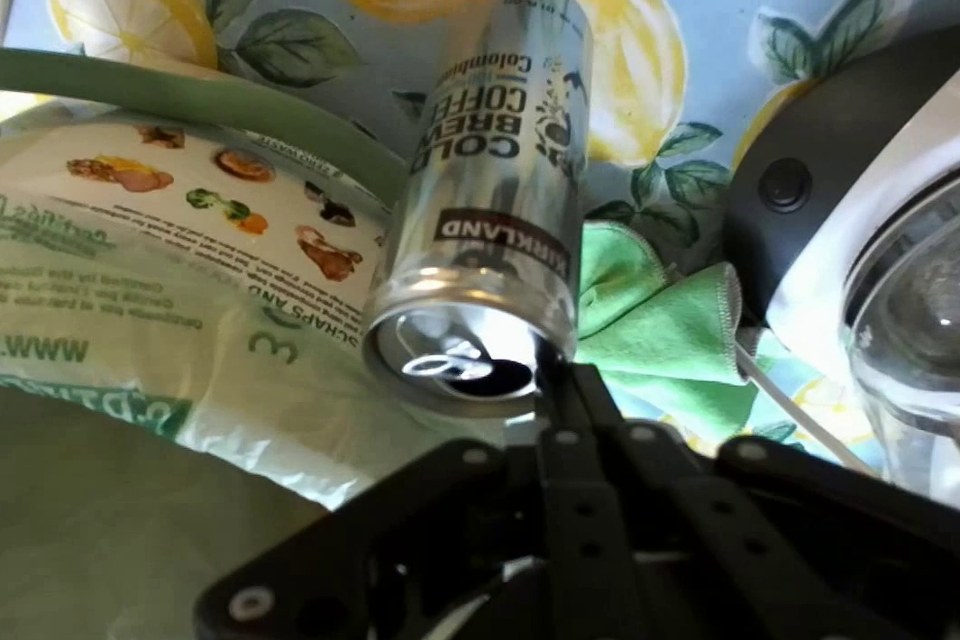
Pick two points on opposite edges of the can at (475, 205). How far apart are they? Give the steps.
Actual span ≈ 4.8 cm
Endpoints: (401, 201), (577, 211)
Span in pixels = sqrt((577 - 401)^2 + (211 - 201)^2) = 176 px
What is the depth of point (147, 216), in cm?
21.0
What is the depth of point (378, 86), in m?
0.311
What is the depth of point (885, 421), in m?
0.328
